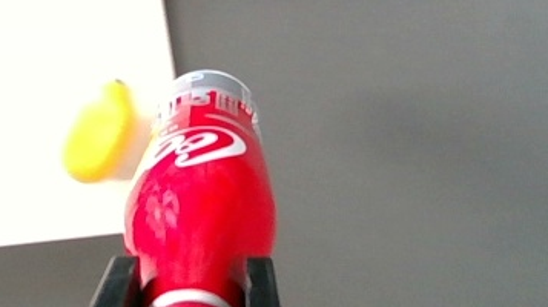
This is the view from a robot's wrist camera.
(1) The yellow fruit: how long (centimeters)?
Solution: 8.2 cm
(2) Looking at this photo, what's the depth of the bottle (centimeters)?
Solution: 15.5 cm
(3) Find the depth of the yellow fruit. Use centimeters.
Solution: 45.5 cm
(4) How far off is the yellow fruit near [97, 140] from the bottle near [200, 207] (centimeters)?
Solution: 31.3 cm
